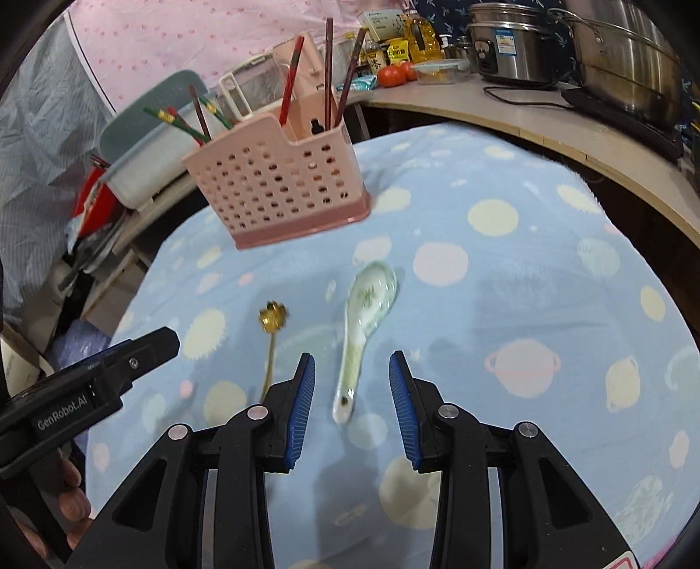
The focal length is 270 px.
Please tell me the depth of the gold spoon @ (x=273, y=332) as seen from the camera. Answer in a sentence.
Answer: That's 22.6 cm.
how far away is the white ceramic spoon @ (x=365, y=324) from the camera in this shot
Answer in a sentence.
Answer: I'd say 19.8 cm.
What's the camera depth reading for pixel (x=435, y=139)? Tell me briefly.
Answer: About 39.2 cm.
Is it the case that pixel (x=395, y=102) is closer to the camera than the pink slotted utensil holder @ (x=279, y=183)?
Answer: no
Tell me how far into the scene pixel (x=203, y=256) sits, measured from the camera. Tell me briefly.
Answer: About 36.4 cm from the camera.
